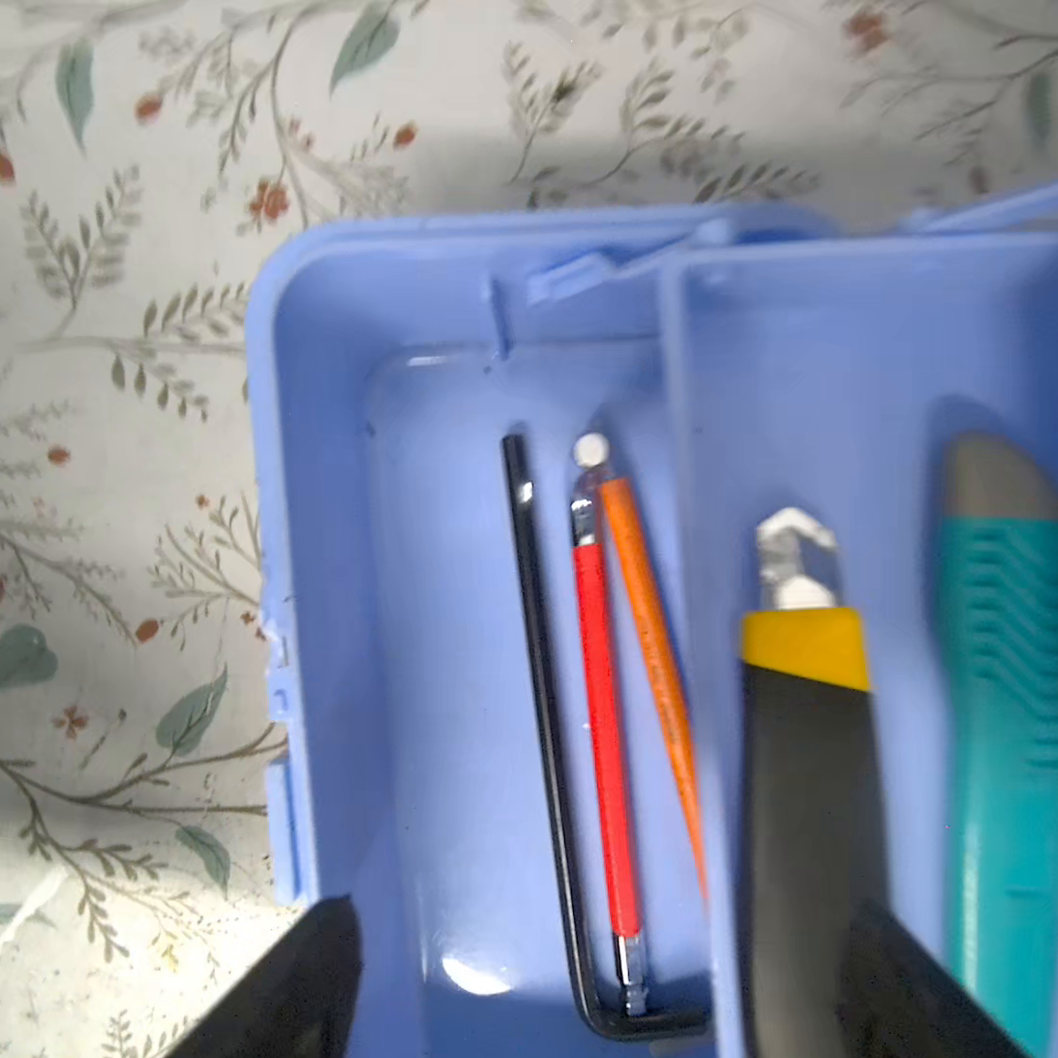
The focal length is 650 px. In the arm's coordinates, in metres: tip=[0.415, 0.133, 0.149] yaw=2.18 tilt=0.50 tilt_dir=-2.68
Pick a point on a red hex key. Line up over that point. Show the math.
Red hex key: at (606, 743)
Spot straight below the gripper: (560, 732)
Offset right in the image ≈ 0.016 m
Offset up in the image ≈ -0.004 m
Image right, in the arm's axes = (cos(yaw), sin(yaw)) = (cos(2.18), sin(2.18)) = (-0.572, 0.820)
Image up, in the arm's axes = (-sin(yaw), cos(yaw)) = (-0.820, -0.572)
Move = offset right × image right + offset up × image up = 0.016 × (-0.572, 0.820) + (-0.004) × (-0.820, -0.572) = (-0.006, 0.015) m
Goal = tip + move = (0.415, 0.133) + (-0.006, 0.015) = (0.409, 0.148) m
Length of the move = √((-0.006)² + 0.015²) = 0.016 m
Lined up to begin with (within 0.02 m)? 0.016 < 0.02, so yes
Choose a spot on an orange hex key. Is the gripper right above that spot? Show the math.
Orange hex key: at (656, 665)
Spot straight below the gripper: (560, 732)
Offset right in the image ≈ 0.033 m
Offset up in the image ≈ 0.022 m
Image right, in the arm's axes = (cos(yaw), sin(yaw)) = (cos(2.18), sin(2.18)) = (-0.572, 0.820)
Image up, in the arm's axes = (-sin(yaw), cos(yaw)) = (-0.820, -0.572)
Move = offset right × image right + offset up × image up = 0.033 × (-0.572, 0.820) + 0.022 × (-0.820, -0.572) = (-0.037, 0.014) m
Goal = tip + move = (0.415, 0.133) + (-0.037, 0.014) = (0.378, 0.147) m
Length of the move = √((-0.037)² + 0.014²) = 0.040 m
Lined up (within 0.02 m)? 0.040 ≥ 0.02, so no
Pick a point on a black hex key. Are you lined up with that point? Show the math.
Black hex key: at (545, 704)
Spot straight below the gripper: (560, 732)
Offset right in the image ≈ -0.006 m
Offset up in the image ≈ 0.009 m
Image right, in the arm's axes = (cos(yaw), sin(yaw)) = (cos(2.18), sin(2.18)) = (-0.572, 0.820)
Image up, in the arm's axes = (-sin(yaw), cos(yaw)) = (-0.820, -0.572)
Move = offset right × image right + offset up × image up = -0.006 × (-0.572, 0.820) + 0.009 × (-0.820, -0.572) = (-0.004, -0.010) m
Goal = tip + move = (0.415, 0.133) + (-0.004, -0.010) = (0.411, 0.123) m
Length of the move = √((-0.004)² + (-0.010)²) = 0.011 m
Lined up (within 0.02 m)? 0.011 < 0.02, so yes
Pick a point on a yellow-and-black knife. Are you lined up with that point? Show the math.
Yellow-and-black knife: at (806, 765)
Spot straight below the gripper: (560, 732)
Offset right in the image ≈ 0.054 m
Offset up in the image ≈ 0.009 m (as if seen from straight overhead; perspective puts the point's pixel below the landing spot)
Image right, in the arm's axes = (cos(yaw), sin(yaw)) = (cos(2.18), sin(2.18)) = (-0.572, 0.820)
Image up, in the arm's axes = (-sin(yaw), cos(yaw)) = (-0.820, -0.572)
Move = offset right × image right + offset up × image up = 0.054 × (-0.572, 0.820) + 0.009 × (-0.820, -0.572) = (-0.038, 0.039) m
Goal = tip + move = (0.415, 0.133) + (-0.038, 0.039) = (0.377, 0.172) m
Length of the move = √((-0.038)² + 0.039²) = 0.054 m
Lined up (within 0.02 m)? 0.054 ≥ 0.02, so no
